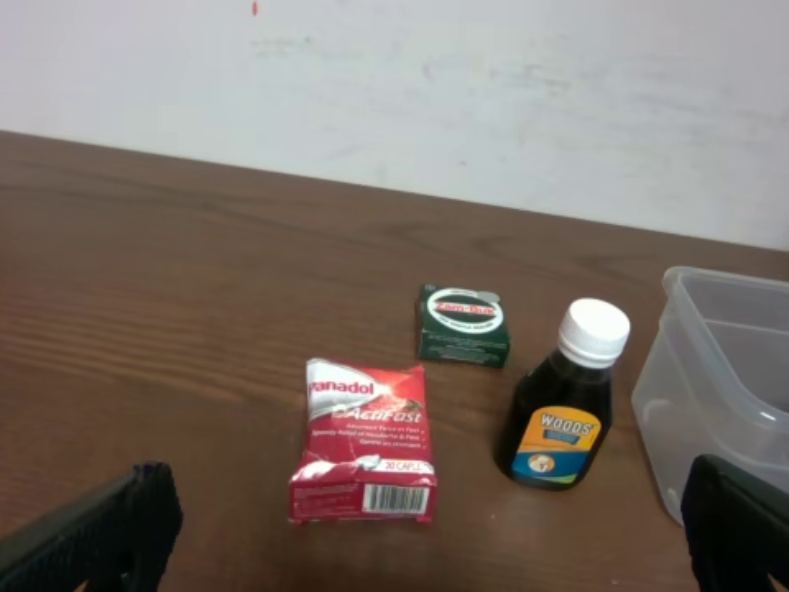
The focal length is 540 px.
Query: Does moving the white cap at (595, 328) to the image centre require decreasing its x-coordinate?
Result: Yes.
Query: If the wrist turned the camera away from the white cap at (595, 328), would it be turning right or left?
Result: Left.
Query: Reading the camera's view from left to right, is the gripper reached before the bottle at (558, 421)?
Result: Yes.
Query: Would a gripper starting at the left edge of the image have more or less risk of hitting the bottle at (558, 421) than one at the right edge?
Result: Less.
